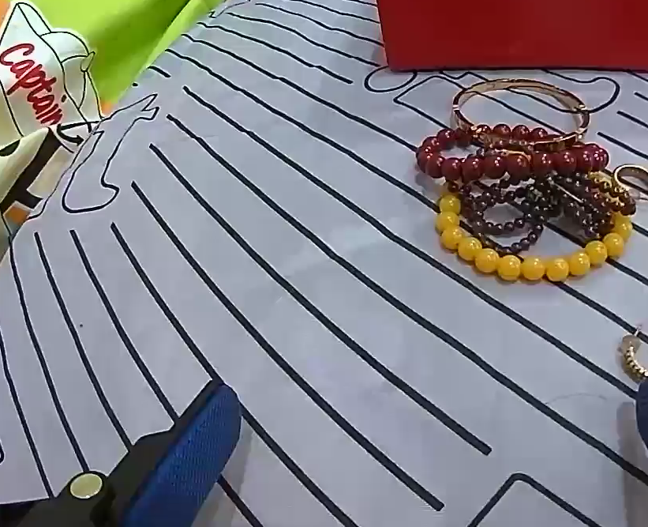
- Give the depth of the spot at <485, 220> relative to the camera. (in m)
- The spot at <485, 220> sits about 0.156 metres away.
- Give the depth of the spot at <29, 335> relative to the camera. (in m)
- The spot at <29, 335> sits about 0.174 metres away.
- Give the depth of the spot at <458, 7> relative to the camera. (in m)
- The spot at <458, 7> sits about 0.184 metres away.
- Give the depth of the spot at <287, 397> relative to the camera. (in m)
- The spot at <287, 397> sits about 0.134 metres away.
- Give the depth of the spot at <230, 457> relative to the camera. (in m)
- The spot at <230, 457> sits about 0.127 metres away.
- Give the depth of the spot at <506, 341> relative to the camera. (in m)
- The spot at <506, 341> sits about 0.127 metres away.
